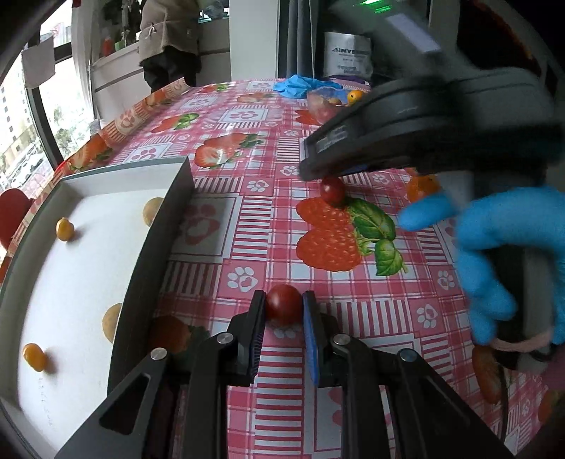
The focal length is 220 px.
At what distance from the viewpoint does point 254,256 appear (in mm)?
151

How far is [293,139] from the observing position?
262mm

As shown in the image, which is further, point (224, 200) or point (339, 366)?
point (224, 200)

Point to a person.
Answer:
[170, 42]

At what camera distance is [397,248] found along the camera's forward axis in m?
0.159

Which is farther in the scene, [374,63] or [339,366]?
[374,63]

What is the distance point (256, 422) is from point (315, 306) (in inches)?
2.90

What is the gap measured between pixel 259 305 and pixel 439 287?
0.138 meters

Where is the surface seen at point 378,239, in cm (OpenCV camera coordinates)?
(7.5, -0.2, 16.4)

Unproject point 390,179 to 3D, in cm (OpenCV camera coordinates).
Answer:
(11.8, -7.0, 21.7)

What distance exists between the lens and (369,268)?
0.147 metres

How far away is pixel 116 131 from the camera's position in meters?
0.275

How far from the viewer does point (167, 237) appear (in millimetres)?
144

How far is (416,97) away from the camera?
0.145 ft

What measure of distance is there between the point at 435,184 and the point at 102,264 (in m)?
0.307

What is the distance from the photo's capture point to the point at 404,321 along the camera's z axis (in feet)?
0.402

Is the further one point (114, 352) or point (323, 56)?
point (323, 56)

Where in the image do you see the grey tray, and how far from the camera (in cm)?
(155,230), 12.5 cm

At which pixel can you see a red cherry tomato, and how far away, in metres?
(283, 306), 0.107 metres

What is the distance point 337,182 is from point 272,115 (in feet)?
0.715
